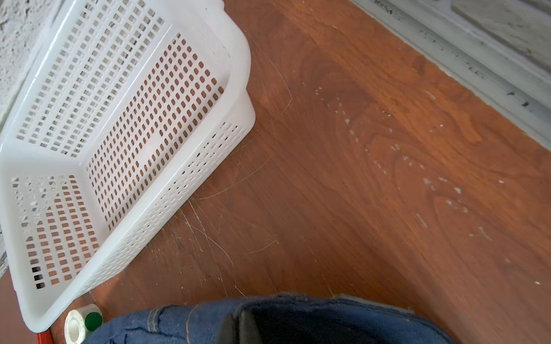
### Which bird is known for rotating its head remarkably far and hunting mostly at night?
The owl

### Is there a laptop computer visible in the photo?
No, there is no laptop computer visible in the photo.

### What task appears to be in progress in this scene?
A piece of blue denim appears to be being handled, possibly to be placed in the white basket.

### Give the depth of the white basket at pixel column 238, row 53 relative to the camera.
Close to 162 mm.

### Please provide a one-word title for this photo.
Tidying

